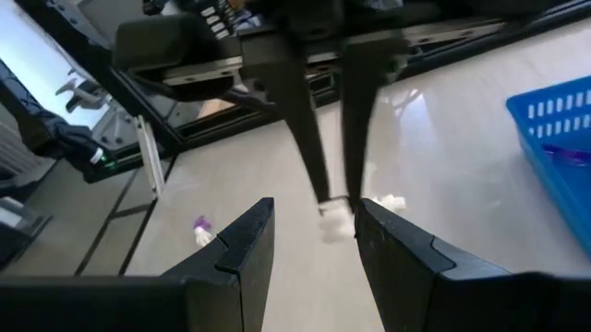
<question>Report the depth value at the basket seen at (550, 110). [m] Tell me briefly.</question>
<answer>From the viewpoint of this photo, the basket seen at (550, 110) is 0.27 metres away.</answer>
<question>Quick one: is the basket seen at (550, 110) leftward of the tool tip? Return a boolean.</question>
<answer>false</answer>
